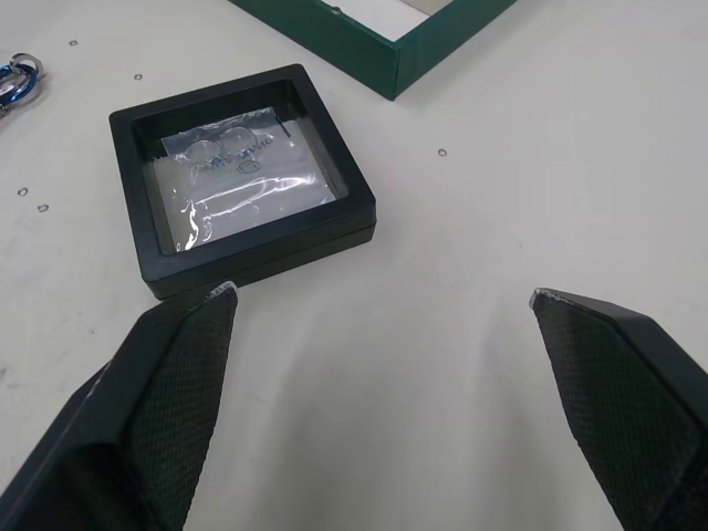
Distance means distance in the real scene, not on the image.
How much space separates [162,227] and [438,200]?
90mm

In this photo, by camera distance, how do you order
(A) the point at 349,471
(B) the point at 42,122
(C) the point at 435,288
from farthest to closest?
(B) the point at 42,122 → (C) the point at 435,288 → (A) the point at 349,471

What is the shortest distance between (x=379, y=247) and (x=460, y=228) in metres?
0.028

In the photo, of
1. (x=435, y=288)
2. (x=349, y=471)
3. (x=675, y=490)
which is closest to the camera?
(x=675, y=490)

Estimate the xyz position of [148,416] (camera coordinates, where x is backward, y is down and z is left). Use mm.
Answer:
(-60, 21, 28)

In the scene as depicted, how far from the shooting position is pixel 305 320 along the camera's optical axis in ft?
0.429

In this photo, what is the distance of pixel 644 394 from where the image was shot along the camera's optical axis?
0.065 meters

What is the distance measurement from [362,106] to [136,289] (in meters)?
0.108

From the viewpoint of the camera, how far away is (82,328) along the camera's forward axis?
0.130 m

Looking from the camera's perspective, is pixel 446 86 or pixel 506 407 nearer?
pixel 506 407

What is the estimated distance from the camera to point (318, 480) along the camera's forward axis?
0.110 meters

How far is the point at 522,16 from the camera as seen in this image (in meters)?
0.202

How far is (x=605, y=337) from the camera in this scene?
0.075m

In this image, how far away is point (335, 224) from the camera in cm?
12.5

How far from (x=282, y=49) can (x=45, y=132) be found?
101 millimetres

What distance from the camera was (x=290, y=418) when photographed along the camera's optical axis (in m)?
0.117

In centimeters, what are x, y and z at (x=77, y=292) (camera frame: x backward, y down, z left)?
(-13.6, 0.8, 8.7)

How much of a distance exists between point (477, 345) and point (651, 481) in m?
0.065

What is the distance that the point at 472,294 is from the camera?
0.135 metres

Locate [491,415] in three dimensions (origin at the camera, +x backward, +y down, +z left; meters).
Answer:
(-0.118, 0.041, -0.038)

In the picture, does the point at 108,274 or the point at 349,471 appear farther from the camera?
the point at 108,274

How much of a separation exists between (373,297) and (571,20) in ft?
0.563

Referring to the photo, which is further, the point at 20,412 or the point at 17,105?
the point at 17,105
